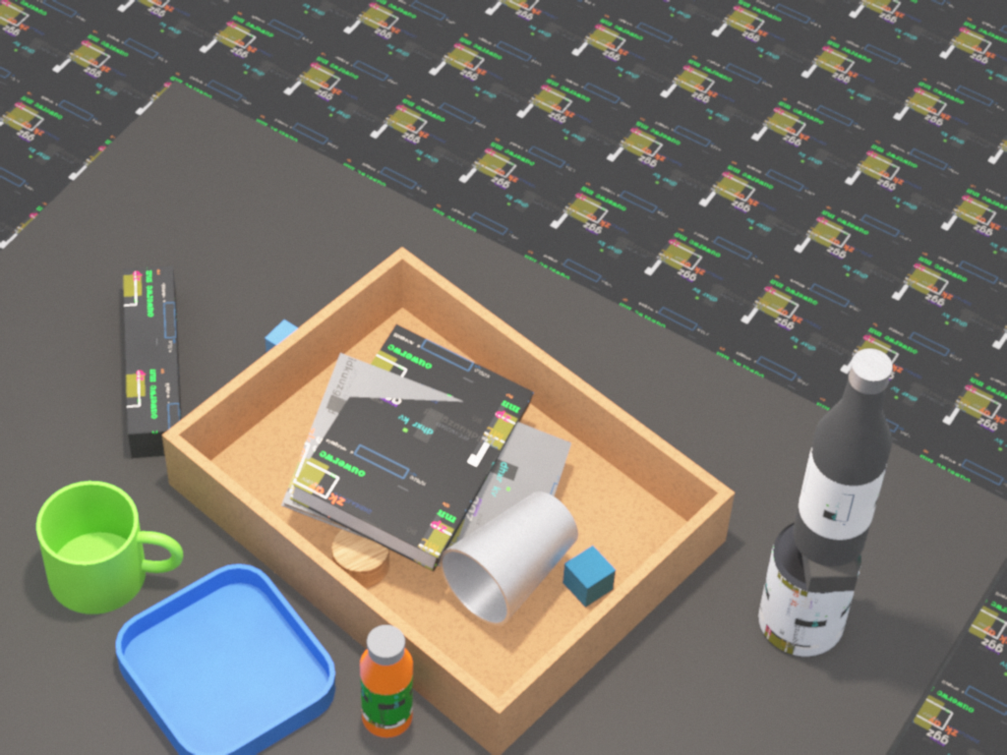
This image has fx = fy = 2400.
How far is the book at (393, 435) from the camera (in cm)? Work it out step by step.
Real size ~ 14.1 cm
Endpoints: (343, 406), (482, 486)
Size in pixels = sqrt((482 - 343)**2 + (486 - 406)**2) = 160 px
Distance = focal length * real size / size in pixels = 2400 * 14.1 / 160 = 211.5 cm
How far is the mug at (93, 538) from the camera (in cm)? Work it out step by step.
Real size ~ 11.0 cm
Endpoints: (59, 491), (134, 594)
Size in pixels = sqrt((134 - 59)**2 + (594 - 491)**2) = 127 px
Distance = focal length * real size / size in pixels = 2400 * 11.0 / 127 = 207.9 cm
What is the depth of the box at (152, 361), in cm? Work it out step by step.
Real size ~ 4.8 cm
Endpoints: (125, 363), (178, 360)
Size in pixels = sqrt((178 - 125)**2 + (363 - 360)**2) = 53 px
Distance = focal length * real size / size in pixels = 2400 * 4.8 / 53 = 217.4 cm
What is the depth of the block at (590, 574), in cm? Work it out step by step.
Real size ~ 4.2 cm
Endpoints: (569, 589), (609, 562)
Size in pixels = sqrt((609 - 569)**2 + (589 - 562)**2) = 48 px
Distance = focal length * real size / size in pixels = 2400 * 4.2 / 48 = 210.0 cm
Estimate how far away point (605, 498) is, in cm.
215.4
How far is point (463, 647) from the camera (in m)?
2.056
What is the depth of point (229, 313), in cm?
227.4
